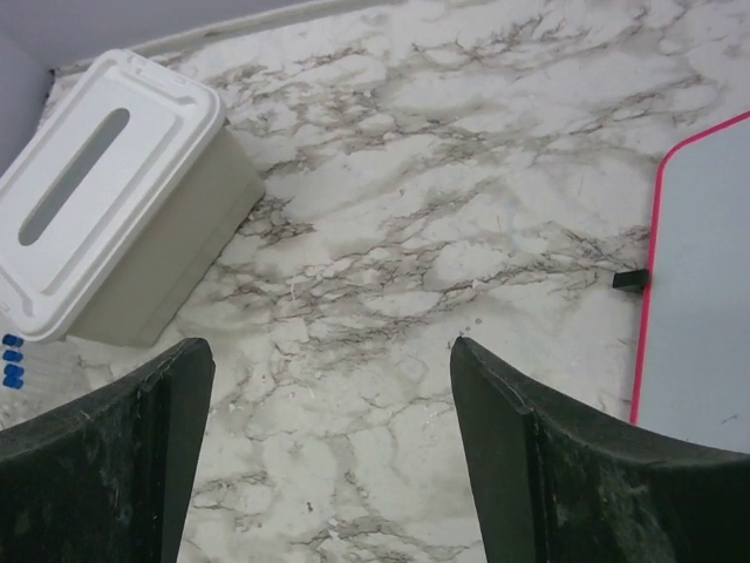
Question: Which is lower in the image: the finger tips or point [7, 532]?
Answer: Point [7, 532].

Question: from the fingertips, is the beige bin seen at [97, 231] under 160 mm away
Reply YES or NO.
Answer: NO.

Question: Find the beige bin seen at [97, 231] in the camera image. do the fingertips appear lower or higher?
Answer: Lower.

